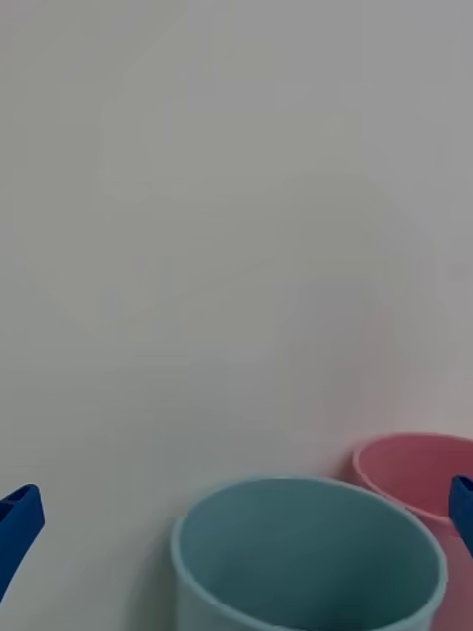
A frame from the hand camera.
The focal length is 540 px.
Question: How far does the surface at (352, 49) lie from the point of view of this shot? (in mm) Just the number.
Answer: 390

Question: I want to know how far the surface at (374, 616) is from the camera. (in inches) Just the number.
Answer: 14.4

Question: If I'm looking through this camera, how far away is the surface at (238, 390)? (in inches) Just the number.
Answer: 14.9

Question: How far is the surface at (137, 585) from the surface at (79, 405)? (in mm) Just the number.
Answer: 141

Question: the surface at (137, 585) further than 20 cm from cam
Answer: Yes.

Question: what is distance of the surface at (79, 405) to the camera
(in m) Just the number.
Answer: 0.309

